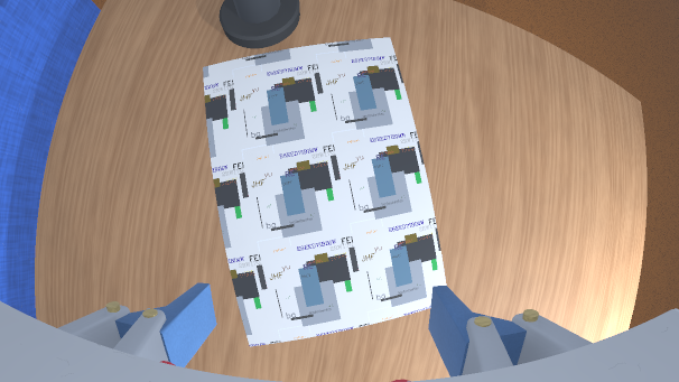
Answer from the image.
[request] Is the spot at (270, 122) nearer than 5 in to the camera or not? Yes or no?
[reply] no
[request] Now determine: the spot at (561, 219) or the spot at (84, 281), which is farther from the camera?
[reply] the spot at (561, 219)
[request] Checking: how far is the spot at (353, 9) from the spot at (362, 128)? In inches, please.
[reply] 5.9 in
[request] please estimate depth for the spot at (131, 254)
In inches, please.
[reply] 10.5 in
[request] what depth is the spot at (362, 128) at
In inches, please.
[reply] 11.8 in
